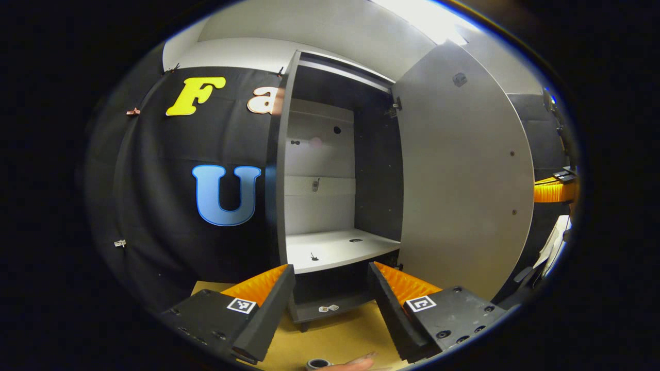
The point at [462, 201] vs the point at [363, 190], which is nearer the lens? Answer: The point at [462, 201]
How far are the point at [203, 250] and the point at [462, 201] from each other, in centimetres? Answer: 97.6 cm
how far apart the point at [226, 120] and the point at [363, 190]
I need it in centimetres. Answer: 74.8 cm
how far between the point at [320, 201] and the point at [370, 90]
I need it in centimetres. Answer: 50.7 cm
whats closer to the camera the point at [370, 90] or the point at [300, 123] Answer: The point at [370, 90]
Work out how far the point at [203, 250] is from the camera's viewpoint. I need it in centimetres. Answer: 55.3 cm
